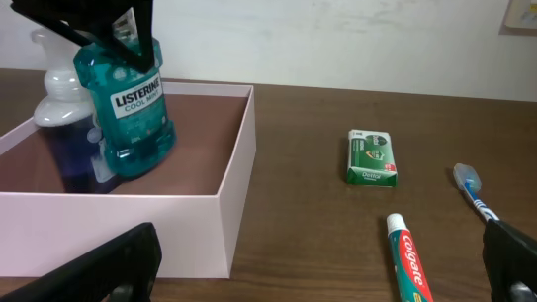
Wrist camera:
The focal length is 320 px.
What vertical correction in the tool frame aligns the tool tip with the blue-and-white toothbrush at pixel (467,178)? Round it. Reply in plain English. It's 15 cm down.
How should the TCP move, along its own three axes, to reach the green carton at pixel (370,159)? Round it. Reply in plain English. Move the gripper 7 cm to the right, 13 cm down and 26 cm forward.
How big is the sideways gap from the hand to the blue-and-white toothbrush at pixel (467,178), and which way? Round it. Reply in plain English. Approximately 18 cm to the right.
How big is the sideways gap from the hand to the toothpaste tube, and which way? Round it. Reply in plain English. Approximately 8 cm to the right.
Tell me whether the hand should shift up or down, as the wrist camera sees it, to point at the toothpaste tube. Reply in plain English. Down in the wrist-cam view.
